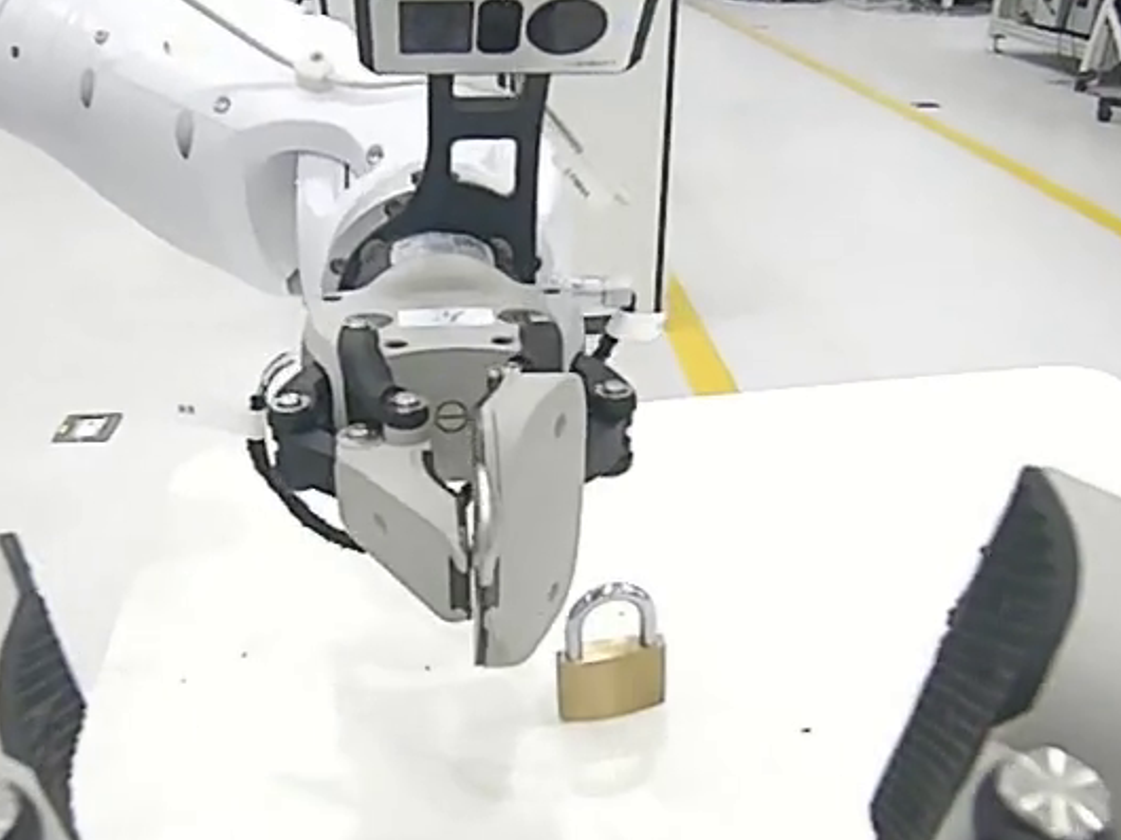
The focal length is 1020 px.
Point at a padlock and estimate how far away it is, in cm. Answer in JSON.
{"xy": [612, 659], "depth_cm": 40.7}
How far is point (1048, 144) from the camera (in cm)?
386.8
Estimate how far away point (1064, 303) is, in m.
2.630
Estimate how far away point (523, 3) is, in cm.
23.6
